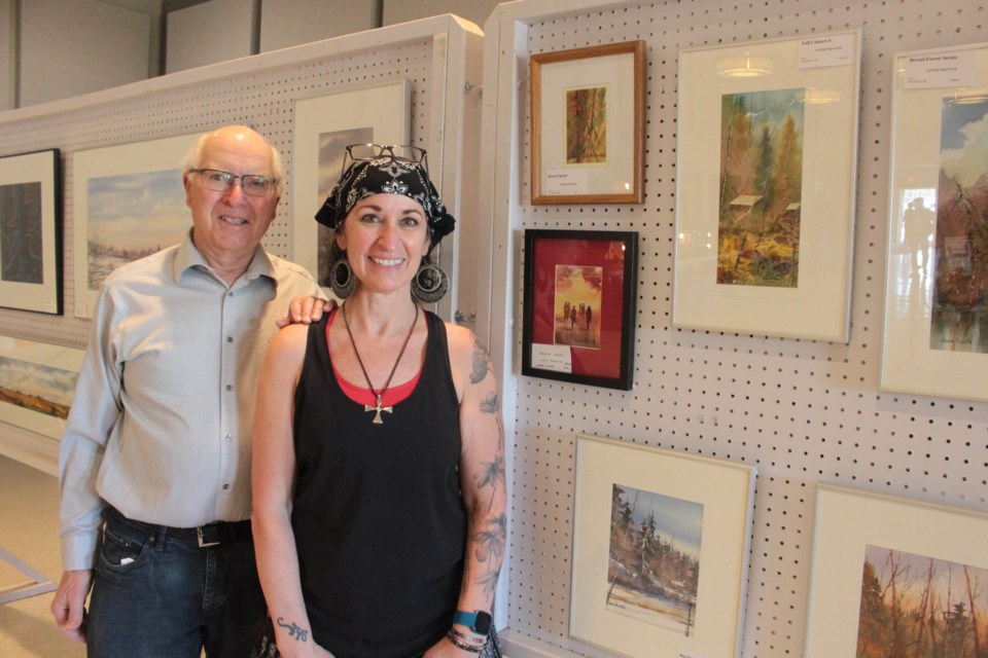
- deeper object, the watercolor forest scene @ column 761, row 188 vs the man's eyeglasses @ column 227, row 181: The man's eyeglasses.
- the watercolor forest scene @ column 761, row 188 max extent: 0.28m.
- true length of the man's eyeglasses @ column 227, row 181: 0.15m.
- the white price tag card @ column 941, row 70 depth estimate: 1.40m.
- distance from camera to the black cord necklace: 1.67m.
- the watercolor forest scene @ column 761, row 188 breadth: 0.12m.
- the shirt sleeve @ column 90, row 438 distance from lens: 1.92m.
